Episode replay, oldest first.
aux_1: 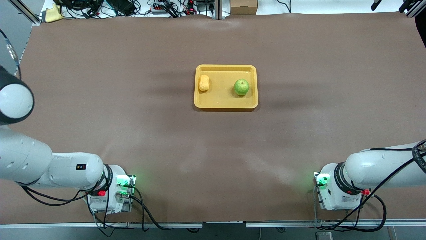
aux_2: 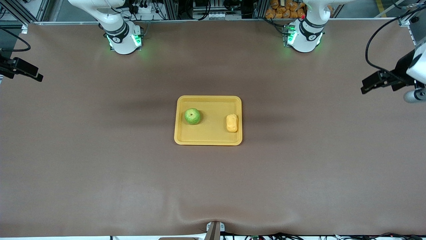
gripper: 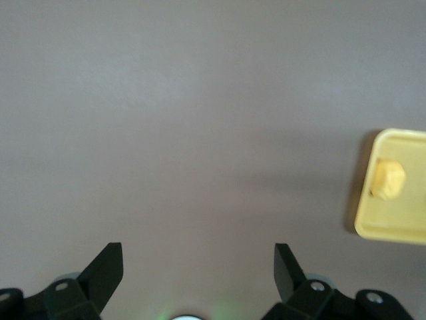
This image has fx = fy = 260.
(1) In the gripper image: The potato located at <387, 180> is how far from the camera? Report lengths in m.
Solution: 0.584
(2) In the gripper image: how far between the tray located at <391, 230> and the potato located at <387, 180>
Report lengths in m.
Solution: 0.141
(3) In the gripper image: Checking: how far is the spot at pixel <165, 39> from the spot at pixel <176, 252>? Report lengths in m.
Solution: 0.509
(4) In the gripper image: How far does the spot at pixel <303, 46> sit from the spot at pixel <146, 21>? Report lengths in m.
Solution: 0.345
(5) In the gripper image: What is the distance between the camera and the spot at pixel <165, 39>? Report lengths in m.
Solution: 0.560
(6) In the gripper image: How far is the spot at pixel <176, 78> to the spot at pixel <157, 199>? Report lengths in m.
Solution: 0.291
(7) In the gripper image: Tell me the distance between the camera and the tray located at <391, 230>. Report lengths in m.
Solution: 0.629
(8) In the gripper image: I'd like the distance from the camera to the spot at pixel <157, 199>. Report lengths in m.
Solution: 0.635
